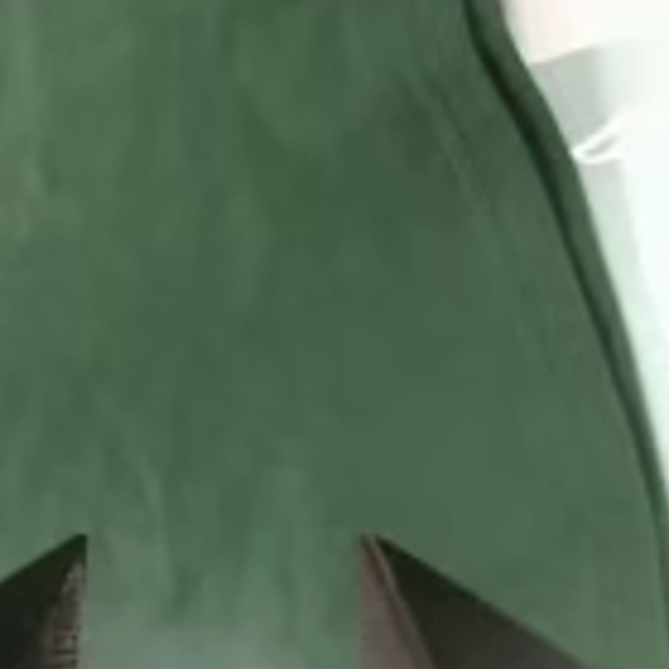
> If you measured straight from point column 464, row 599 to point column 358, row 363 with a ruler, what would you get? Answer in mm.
128 mm
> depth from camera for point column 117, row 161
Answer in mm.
322 mm
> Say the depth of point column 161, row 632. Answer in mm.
365 mm
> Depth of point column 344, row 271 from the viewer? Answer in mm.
286 mm
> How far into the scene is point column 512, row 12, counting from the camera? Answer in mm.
247 mm
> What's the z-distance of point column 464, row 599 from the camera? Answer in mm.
167 mm
